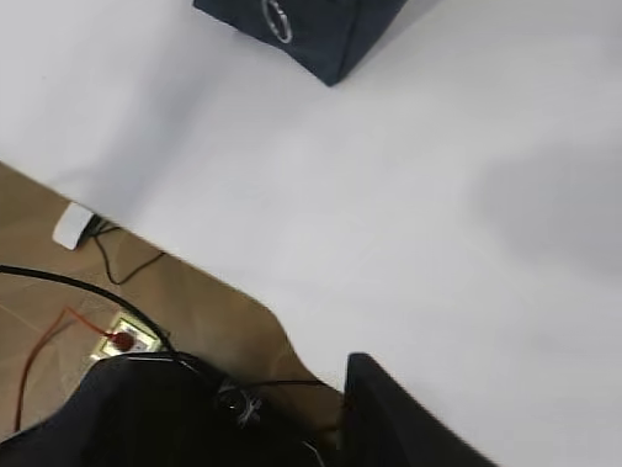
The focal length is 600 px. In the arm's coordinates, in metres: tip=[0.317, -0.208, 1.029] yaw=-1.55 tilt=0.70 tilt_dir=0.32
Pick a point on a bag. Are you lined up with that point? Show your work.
Bag: at (327, 32)
Spot straight below the gripper: (330, 408)
Error right in the picture ≈ 0.012 m
Error up in the picture ≈ 0.224 m
Picture right, in the arm's axes = (cos(yaw), sin(yaw)) = (cos(-1.55), sin(-1.55)) = (0.021, -1.000)
Picture up, in the arm's axes = (-sin(yaw), cos(yaw)) = (1.000, 0.021)
Move = error right × picture right + error up × picture up = 0.012 × (0.021, -1.000) + 0.224 × (1.000, 0.021) = (0.224, -0.007) m
Goal = tip + move = (0.317, -0.208) + (0.224, -0.007) = (0.541, -0.215) m
Length of the move = √(0.224² + (-0.007)²) = 0.224 m
Lined up (within 0.02 m)? 0.224 ≥ 0.02, so no
